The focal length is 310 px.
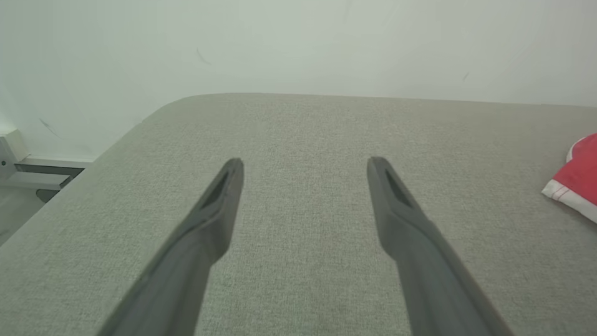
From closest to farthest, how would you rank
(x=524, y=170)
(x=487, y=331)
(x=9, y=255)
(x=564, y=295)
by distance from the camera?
(x=487, y=331) < (x=564, y=295) < (x=9, y=255) < (x=524, y=170)

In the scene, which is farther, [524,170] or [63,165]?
[63,165]

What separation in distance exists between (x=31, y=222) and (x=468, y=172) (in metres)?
0.440

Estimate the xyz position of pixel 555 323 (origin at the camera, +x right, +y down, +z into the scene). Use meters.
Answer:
(0.173, 0.105, 0.198)

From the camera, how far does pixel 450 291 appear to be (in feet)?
0.205

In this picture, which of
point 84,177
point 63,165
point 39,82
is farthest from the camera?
point 63,165

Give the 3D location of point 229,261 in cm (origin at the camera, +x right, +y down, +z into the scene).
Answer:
(-5.4, 7.3, 23.9)

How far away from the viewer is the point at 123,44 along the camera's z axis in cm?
67.5

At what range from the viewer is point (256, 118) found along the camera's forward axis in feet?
1.402

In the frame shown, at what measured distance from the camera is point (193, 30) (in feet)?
2.120

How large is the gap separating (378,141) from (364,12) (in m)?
0.371

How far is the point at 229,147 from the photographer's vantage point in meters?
0.367

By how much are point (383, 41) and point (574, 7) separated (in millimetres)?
376

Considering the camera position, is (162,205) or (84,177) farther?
(84,177)

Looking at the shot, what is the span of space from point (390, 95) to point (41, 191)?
3.040 ft

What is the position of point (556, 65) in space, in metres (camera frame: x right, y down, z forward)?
(0.549, -0.217, 0.618)

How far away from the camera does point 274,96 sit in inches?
20.42

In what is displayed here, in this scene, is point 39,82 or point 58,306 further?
point 39,82

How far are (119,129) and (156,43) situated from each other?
265 mm

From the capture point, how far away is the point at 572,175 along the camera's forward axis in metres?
0.268

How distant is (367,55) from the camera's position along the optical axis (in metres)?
0.642

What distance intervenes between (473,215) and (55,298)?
13.43 inches

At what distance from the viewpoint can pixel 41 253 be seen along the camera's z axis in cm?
25.7
